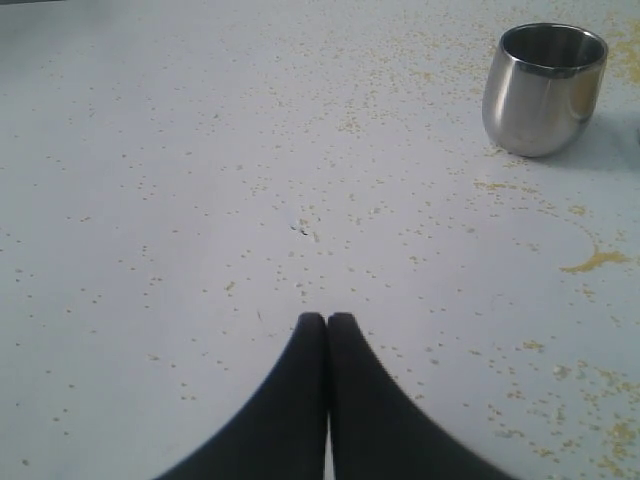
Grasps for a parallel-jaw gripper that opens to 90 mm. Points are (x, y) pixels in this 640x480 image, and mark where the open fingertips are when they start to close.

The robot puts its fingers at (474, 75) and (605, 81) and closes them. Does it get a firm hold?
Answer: Yes

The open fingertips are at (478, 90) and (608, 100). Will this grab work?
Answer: Yes

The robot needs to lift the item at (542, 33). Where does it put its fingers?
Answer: [[472, 76], [613, 96]]

